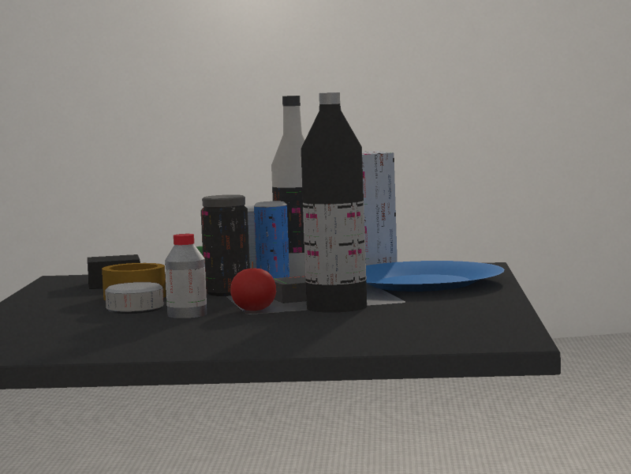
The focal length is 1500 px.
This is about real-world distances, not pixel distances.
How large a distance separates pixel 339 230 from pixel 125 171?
385.4 centimetres

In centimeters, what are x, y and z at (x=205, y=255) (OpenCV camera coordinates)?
(-17.1, 2.9, 233.5)

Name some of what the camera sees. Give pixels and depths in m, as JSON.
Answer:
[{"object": "plate", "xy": [427, 275], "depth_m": 2.448}, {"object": "bottle", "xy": [185, 279], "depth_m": 2.137}]

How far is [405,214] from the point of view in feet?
20.201

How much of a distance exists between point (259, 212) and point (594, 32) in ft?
13.553

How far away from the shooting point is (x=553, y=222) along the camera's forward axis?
6299 millimetres

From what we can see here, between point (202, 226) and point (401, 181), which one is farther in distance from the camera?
point (401, 181)

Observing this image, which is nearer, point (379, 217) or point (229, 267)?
point (229, 267)

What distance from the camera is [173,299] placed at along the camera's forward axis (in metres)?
2.146

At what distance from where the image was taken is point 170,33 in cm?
587.6

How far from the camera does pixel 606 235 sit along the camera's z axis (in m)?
6.357

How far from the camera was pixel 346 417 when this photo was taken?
5.073 metres

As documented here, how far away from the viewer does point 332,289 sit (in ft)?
7.015

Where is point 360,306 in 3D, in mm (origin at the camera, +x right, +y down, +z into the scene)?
(65, 99, 2157)

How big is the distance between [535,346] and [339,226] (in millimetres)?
400

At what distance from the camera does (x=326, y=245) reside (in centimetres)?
213.2

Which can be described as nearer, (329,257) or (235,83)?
(329,257)

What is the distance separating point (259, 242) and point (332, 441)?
2.445 m
